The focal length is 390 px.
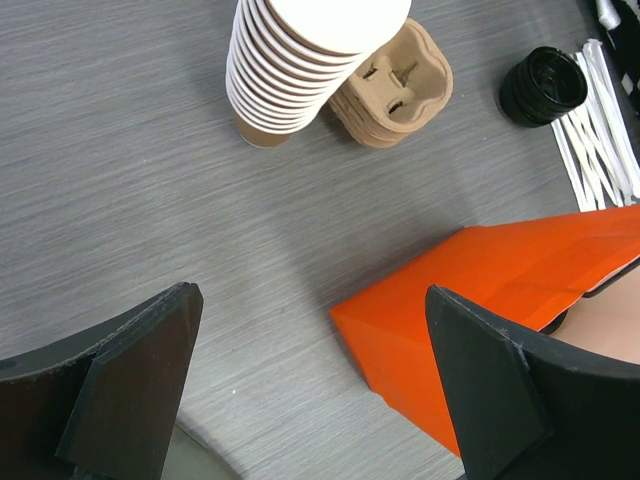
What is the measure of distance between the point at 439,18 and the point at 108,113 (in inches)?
16.77

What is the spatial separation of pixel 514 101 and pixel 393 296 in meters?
0.32

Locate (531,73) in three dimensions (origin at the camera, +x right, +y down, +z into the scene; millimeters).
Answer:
(256, -205, 472)

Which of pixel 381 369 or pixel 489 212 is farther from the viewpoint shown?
pixel 489 212

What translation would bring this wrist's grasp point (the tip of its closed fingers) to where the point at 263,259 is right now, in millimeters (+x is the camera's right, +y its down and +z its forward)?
(-60, 1, 283)

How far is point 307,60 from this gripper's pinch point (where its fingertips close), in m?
0.14

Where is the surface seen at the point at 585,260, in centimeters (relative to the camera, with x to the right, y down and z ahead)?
(15.8, 1.1, 23.2)

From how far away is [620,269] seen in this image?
0.21 m

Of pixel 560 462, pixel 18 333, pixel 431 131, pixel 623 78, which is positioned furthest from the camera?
pixel 623 78

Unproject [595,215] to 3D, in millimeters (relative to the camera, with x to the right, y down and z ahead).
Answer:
(204, -20, 289)

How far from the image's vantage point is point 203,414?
0.40 m

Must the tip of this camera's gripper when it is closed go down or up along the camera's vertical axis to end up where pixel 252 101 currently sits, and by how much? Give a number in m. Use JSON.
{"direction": "up", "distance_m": 0.128}

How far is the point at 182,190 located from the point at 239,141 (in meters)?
0.08

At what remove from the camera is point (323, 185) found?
45.6cm

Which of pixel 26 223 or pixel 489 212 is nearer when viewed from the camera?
pixel 26 223

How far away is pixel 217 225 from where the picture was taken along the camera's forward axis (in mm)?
422

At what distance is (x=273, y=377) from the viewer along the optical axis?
42.5 cm

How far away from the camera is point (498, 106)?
1.736ft

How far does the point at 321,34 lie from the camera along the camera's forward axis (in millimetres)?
203

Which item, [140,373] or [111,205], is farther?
[111,205]

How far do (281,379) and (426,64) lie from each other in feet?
1.20

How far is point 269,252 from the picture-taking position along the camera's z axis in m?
0.43

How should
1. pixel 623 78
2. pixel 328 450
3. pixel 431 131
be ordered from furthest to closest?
pixel 623 78 > pixel 431 131 > pixel 328 450

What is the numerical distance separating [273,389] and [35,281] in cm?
25.9

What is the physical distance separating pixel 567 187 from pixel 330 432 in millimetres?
459

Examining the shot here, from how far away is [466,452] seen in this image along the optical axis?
109 millimetres

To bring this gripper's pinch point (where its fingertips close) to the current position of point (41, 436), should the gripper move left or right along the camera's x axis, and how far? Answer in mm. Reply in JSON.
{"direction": "left", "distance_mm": 42}
